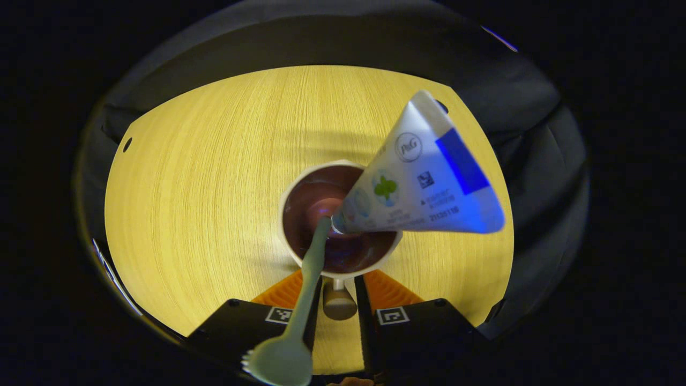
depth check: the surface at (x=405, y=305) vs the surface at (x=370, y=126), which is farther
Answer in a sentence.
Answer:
The surface at (x=370, y=126) is the more distant one.
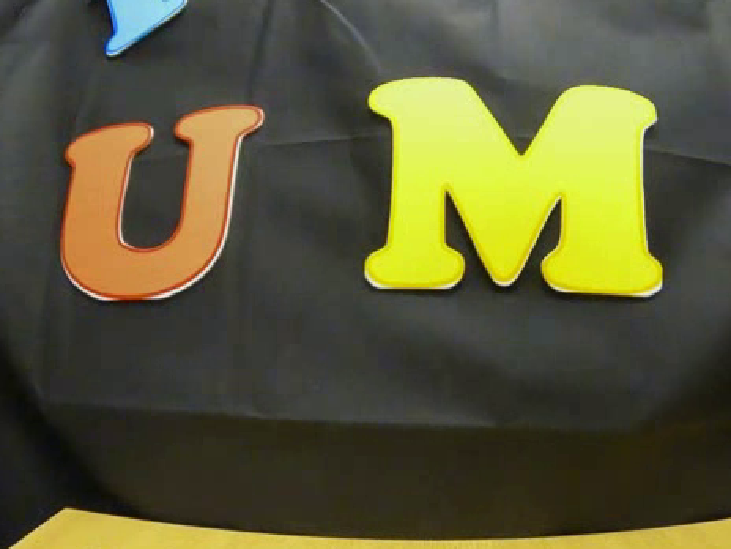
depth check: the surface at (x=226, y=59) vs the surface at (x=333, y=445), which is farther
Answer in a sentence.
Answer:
The surface at (x=226, y=59) is the more distant one.
